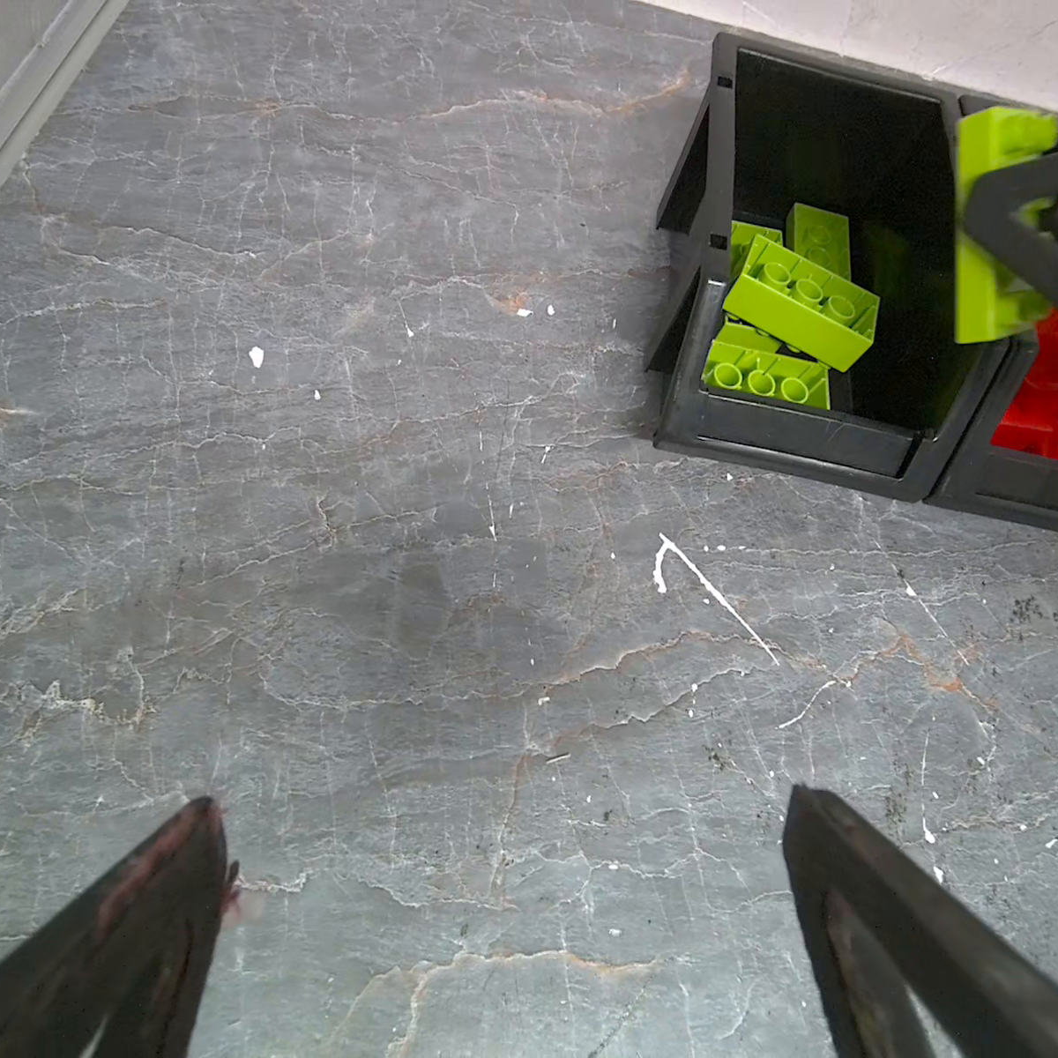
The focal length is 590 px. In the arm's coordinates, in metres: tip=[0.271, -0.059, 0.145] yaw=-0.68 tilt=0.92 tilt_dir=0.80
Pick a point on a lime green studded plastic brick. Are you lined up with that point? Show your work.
Lime green studded plastic brick: at (800, 302)
Where the gripper would land if lowered straight down: (466, 823)
Error right in the picture ≈ 0.141 m
Error up in the picture ≈ 0.193 m
Picture right, in the arm's axes = (cos(yaw), sin(yaw)) = (cos(-0.68), sin(-0.68)) = (0.778, -0.629)
Picture up, in the arm's axes = (-sin(yaw), cos(yaw)) = (0.629, 0.778)
Move = error right × picture right + error up × picture up = 0.141 × (0.778, -0.629) + 0.193 × (0.629, 0.778) = (0.231, 0.061) m
New position = tip + move = (0.271, -0.059) + (0.231, 0.061) = (0.502, 0.002) m
Distance to move = √(0.231² + 0.061²) = 0.239 m
Lined up (within 0.02 m)? 0.239 ≥ 0.02, so no
